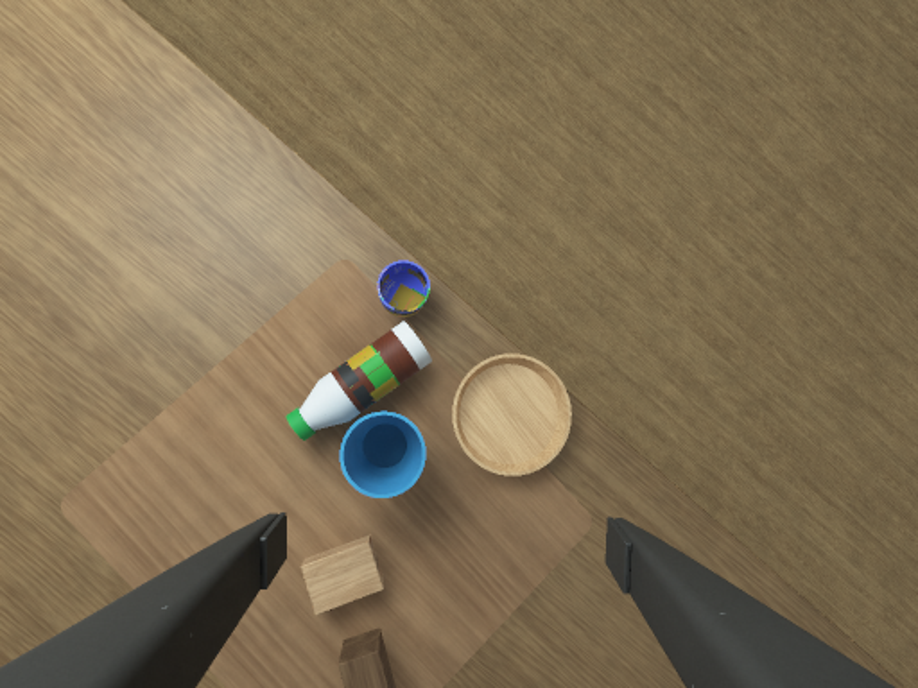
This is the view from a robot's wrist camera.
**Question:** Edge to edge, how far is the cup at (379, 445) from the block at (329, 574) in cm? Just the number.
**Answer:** 6

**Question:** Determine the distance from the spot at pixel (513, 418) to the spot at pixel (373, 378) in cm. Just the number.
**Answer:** 15

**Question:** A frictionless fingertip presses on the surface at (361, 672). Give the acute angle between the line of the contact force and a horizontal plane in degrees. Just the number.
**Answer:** 90

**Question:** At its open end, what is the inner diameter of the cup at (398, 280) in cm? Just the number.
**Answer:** 5

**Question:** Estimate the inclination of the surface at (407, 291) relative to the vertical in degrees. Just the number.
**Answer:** 90

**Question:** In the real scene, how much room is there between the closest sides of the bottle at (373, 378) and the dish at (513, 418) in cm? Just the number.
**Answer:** 4

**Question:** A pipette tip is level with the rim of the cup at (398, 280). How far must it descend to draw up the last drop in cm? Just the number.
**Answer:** 4

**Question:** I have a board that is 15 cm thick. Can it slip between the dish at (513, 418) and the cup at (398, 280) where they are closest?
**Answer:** Nope

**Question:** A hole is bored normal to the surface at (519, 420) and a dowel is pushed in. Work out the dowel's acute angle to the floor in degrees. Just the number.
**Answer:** 90

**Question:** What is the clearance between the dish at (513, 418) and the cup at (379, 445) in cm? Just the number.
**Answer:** 4

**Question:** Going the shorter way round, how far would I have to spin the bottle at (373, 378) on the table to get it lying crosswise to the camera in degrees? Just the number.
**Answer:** 36

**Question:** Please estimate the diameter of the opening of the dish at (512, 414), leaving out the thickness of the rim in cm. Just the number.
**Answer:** 12

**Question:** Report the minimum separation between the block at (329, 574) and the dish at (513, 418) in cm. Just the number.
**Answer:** 12

